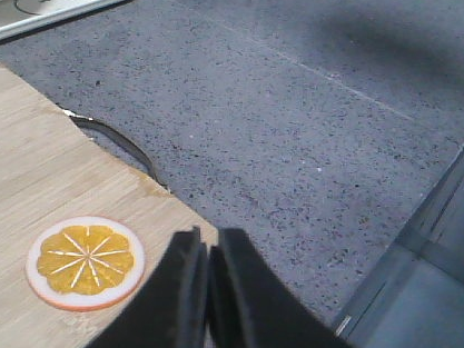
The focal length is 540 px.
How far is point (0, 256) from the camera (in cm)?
27.5
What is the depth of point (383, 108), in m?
0.45
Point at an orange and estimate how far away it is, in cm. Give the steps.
Location: (87, 260)
Edges: (27, 264), (144, 264)
Size in the image = 144 − 27 = 117 px
Physical size ≈ 5.7 cm
Depth = focal length × physical size / size in the image = 540 × 5.7 / 117 = 26.3 cm
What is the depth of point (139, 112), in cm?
40.3
